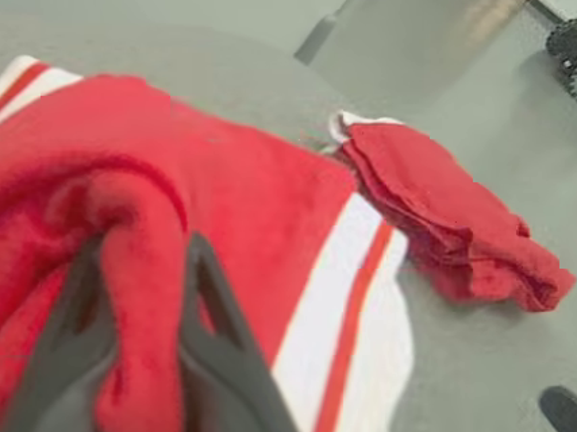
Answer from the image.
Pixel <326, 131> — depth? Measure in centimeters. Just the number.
51.0

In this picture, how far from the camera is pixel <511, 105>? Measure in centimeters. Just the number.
242.2

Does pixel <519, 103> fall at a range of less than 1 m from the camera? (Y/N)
N

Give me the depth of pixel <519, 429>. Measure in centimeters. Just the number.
40.1

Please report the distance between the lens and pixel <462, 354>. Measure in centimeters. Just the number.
41.2

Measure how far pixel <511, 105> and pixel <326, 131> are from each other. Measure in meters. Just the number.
2.058

